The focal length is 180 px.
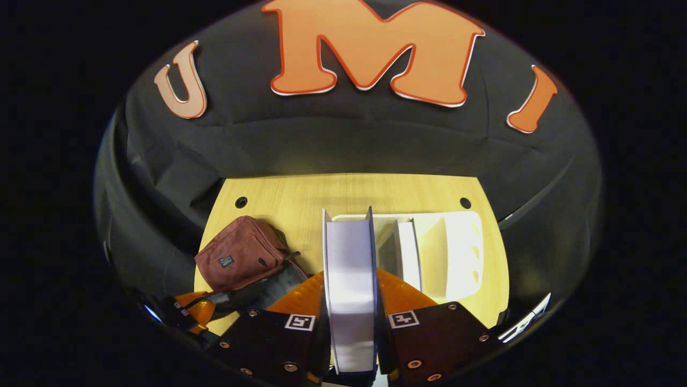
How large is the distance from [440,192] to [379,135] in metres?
0.36

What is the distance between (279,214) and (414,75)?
0.55m

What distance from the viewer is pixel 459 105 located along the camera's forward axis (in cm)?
23.7

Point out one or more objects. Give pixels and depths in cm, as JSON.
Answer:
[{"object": "book", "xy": [350, 290], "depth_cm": 10.6}]

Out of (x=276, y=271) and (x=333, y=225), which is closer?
(x=333, y=225)

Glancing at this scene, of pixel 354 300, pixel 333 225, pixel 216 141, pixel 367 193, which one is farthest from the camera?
pixel 367 193

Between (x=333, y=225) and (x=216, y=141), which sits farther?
(x=216, y=141)

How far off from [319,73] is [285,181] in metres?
0.46

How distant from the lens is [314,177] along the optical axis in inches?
23.97

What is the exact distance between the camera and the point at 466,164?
470 mm

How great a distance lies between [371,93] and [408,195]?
0.41 metres

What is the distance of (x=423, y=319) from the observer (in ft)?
0.18

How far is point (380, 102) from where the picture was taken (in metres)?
0.27

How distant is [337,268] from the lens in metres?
0.12

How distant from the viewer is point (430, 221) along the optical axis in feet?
1.14

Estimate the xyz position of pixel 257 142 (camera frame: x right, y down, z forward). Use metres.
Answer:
(-0.217, -0.160, 0.373)

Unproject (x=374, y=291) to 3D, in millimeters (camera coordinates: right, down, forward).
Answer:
(21, 73, 102)

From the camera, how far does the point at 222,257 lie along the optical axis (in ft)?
1.13
